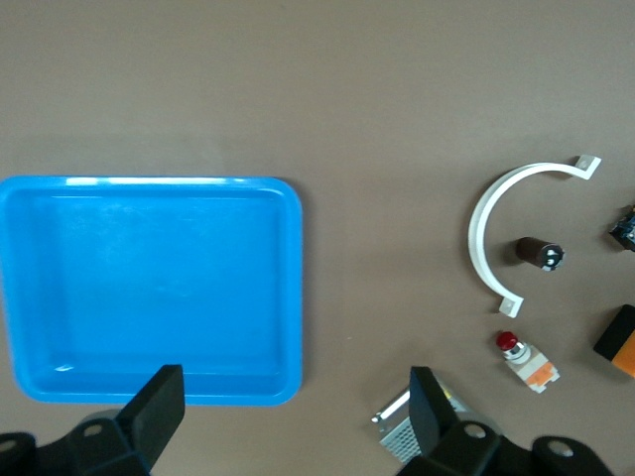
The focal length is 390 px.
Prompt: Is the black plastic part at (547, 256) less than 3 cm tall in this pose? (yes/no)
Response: no

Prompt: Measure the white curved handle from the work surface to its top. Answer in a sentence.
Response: I'd say 2.5 cm.

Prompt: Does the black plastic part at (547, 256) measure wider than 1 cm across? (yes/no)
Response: yes

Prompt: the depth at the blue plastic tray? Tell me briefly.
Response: Around 45.2 cm.

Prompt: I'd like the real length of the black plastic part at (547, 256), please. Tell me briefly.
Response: Probably 5.0 cm.

